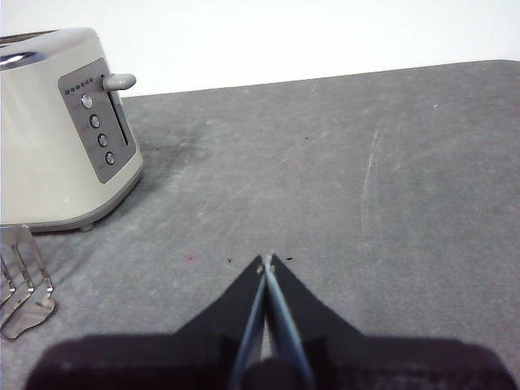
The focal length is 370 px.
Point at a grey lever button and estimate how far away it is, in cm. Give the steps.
Location: (114, 81)
Edge pixels: (102, 83), (135, 80)
Size in pixels = √((135 - 102)² + (83 - 80)²) = 33 px
Physical size ≈ 3.3 cm
Distance from the camera = focal length · physical size / size in pixels = 370 · 3.3 / 33 = 37.0 cm
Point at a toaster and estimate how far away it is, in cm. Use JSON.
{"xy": [73, 160], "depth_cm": 34.8}
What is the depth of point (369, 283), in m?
0.277
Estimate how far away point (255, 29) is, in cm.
70.9
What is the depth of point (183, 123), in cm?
63.1
